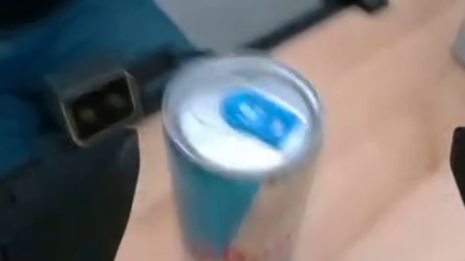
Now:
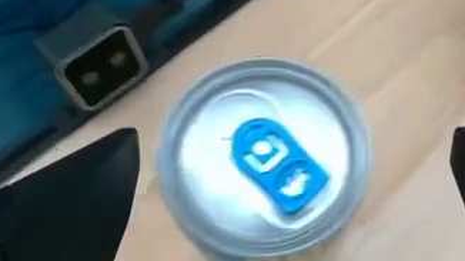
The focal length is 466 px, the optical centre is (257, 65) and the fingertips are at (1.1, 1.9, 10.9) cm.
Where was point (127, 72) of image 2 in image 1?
[120, 113]
